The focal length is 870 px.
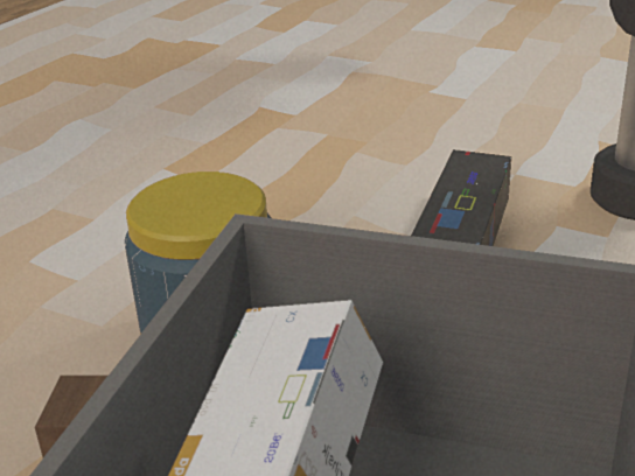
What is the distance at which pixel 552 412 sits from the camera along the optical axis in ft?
1.39

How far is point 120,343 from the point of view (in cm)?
54.3

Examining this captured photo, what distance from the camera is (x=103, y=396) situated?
0.32 meters

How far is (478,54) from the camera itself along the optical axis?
948 mm

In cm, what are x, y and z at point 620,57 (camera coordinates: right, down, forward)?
(32.9, -19.6, 92.4)

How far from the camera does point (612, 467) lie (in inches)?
16.88

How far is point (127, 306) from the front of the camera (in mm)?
576

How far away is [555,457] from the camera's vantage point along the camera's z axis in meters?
0.44

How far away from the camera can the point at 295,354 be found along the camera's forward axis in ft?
1.07

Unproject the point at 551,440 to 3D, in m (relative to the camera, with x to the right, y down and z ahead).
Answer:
(0.117, 0.101, 0.434)

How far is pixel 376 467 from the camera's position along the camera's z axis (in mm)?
443
